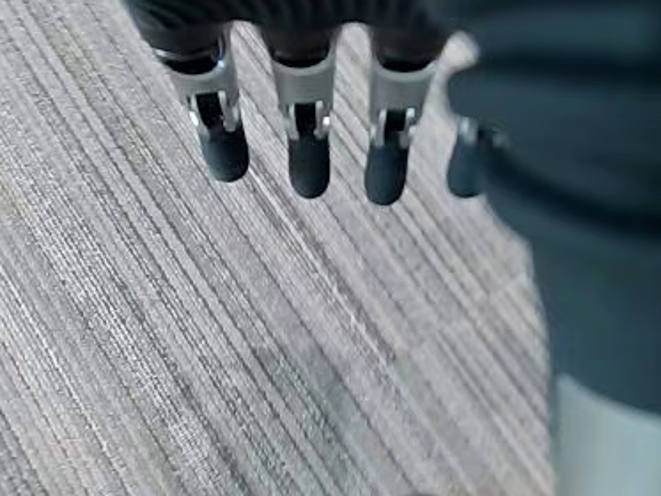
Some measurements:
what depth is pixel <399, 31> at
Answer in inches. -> 3.7 in.
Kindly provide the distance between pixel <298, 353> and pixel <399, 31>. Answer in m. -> 0.323 m.
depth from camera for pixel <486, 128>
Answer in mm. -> 61 mm.
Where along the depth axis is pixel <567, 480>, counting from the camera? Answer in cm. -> 7.8 cm.
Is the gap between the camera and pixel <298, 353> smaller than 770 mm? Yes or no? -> Yes.
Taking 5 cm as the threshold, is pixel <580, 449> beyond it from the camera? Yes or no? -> Yes.
